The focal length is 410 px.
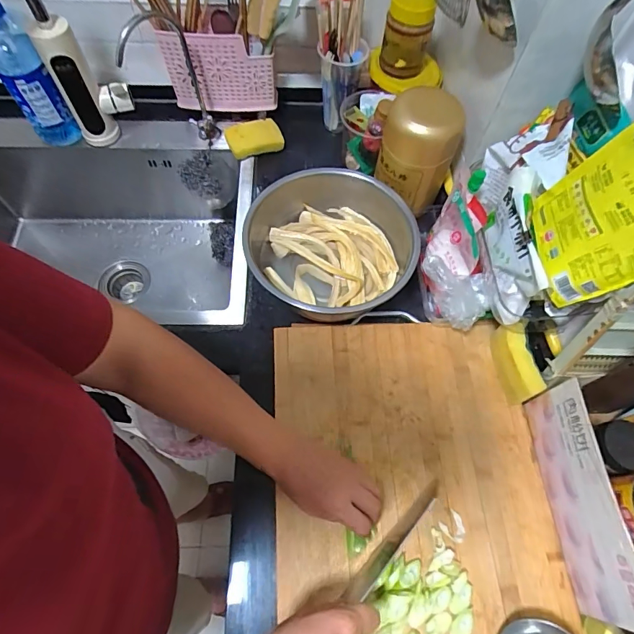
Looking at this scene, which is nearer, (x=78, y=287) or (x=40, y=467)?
(x=40, y=467)

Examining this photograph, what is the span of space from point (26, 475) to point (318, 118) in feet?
2.555

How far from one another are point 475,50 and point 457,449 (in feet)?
2.006

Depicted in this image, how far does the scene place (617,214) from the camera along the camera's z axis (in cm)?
40.8

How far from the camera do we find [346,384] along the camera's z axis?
570mm

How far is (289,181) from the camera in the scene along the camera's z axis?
636 mm

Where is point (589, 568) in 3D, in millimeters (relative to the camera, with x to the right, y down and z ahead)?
(293, 270, 440)

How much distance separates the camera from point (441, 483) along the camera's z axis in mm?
518

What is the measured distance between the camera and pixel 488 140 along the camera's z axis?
0.573 metres

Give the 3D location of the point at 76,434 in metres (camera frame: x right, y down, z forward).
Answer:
(-0.153, 0.075, 0.260)

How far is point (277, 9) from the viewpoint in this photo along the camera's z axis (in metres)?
0.619

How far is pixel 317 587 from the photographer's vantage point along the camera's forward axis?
47.0 cm

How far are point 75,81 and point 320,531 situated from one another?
0.745 meters

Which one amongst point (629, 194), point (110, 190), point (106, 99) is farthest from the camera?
point (110, 190)

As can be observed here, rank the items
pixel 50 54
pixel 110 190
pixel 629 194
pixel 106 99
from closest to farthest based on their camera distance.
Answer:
pixel 629 194 → pixel 50 54 → pixel 106 99 → pixel 110 190

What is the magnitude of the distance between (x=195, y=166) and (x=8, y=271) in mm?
510

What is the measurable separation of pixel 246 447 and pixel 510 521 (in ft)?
1.107

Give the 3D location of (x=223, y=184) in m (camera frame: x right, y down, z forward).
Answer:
(-0.176, -0.251, 0.773)

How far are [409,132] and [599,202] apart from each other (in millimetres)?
250

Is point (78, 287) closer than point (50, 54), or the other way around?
point (78, 287)

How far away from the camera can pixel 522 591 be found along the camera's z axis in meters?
0.469

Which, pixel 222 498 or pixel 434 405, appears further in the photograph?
pixel 222 498

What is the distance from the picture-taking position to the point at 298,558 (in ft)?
1.593
